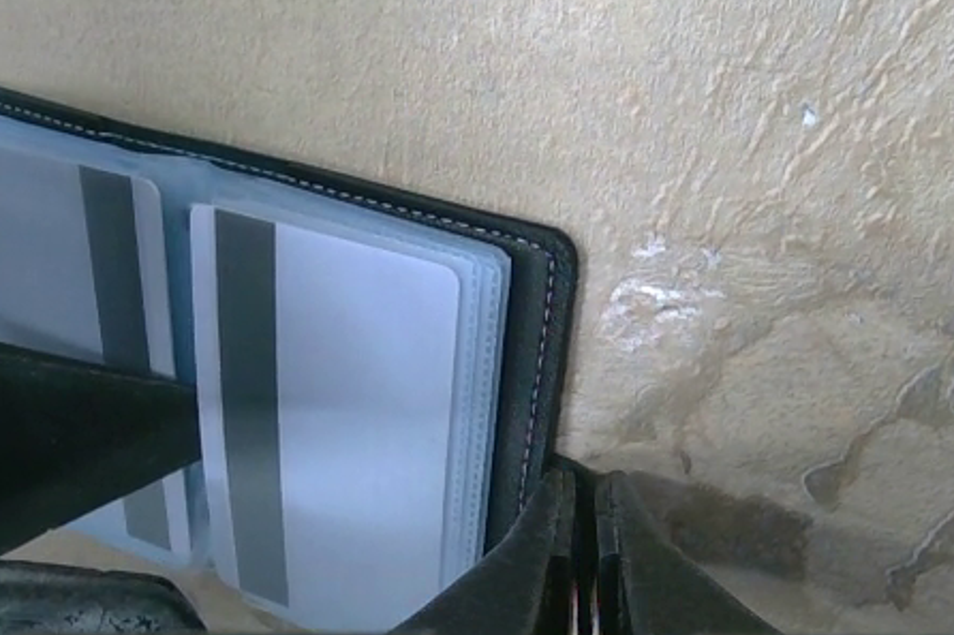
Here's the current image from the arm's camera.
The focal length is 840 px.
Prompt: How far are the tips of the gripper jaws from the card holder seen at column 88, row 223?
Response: Roughly 11.1cm.

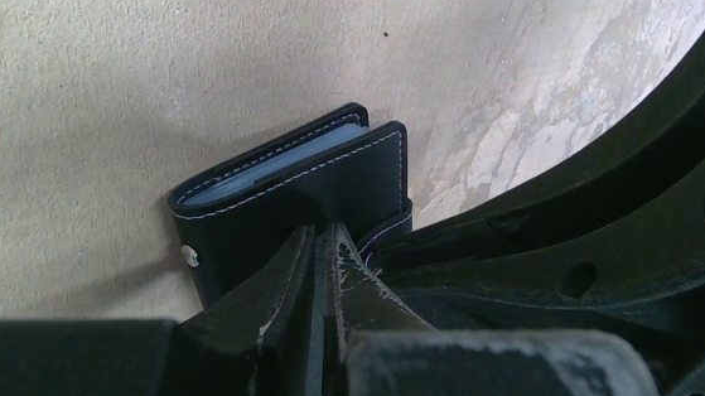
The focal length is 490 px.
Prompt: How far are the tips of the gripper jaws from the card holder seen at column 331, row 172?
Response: Roughly 1.9cm.

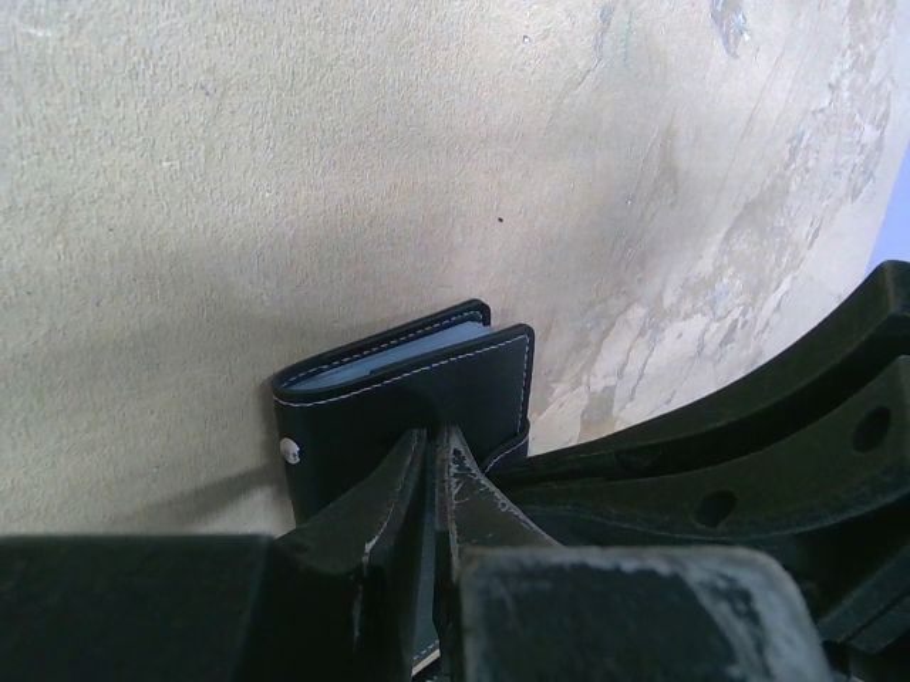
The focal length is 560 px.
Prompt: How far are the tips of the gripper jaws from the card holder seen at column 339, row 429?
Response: Roughly 2.7cm.

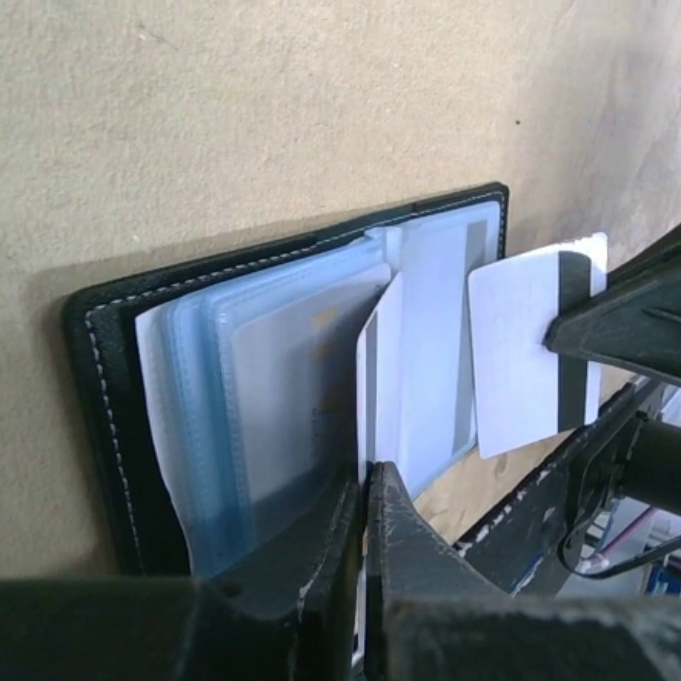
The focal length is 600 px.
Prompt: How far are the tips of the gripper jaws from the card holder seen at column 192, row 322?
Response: Roughly 6.1cm.

